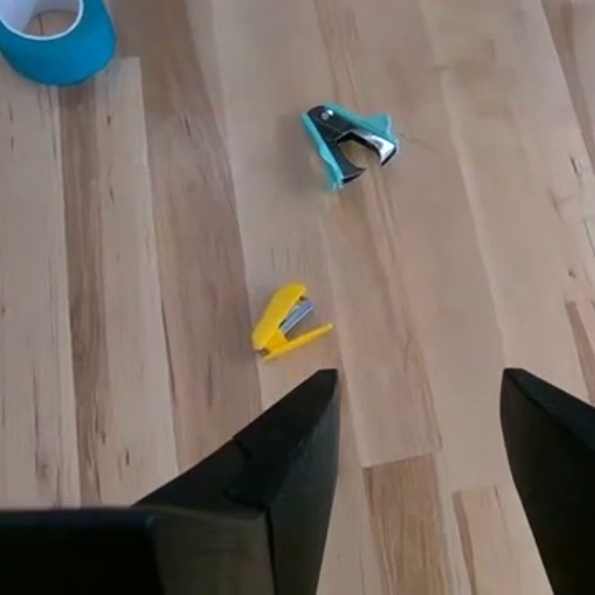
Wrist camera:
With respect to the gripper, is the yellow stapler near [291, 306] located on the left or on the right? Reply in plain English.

Aligning the TCP with the yellow stapler near [291, 306] requires a shift to the left.

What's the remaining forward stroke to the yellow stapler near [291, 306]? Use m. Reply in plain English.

Measured along the approach axis, the fingertips are short of the yellow stapler near [291, 306] by 0.159 m.

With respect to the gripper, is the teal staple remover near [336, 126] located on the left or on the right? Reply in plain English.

With respect to the fingers, the teal staple remover near [336, 126] is located on the left.

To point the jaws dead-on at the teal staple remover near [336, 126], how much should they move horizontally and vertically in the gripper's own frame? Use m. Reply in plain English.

The alignment correction needed for the teal staple remover near [336, 126] in the end effector's frame is 0.034 m left and 0.041 m up.

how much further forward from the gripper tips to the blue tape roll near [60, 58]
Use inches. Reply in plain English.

Along the gripper's pointing direction, the blue tape roll near [60, 58] lies ahead of the fingertips by 8.4 in.

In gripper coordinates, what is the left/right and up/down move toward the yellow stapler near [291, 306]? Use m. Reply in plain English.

Aligning the claw with the yellow stapler near [291, 306] in the gripper's own frame takes 0.055 m left and 0.044 m down.

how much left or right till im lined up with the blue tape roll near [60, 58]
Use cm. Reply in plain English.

Seen from the wrist camera, the blue tape roll near [60, 58] is offset from the fingertips by 18.0 cm left.

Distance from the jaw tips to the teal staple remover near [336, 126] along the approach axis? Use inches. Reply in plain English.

The teal staple remover near [336, 126] lies ahead of the gripper tips, along the gripper axis, by 8.8 in.

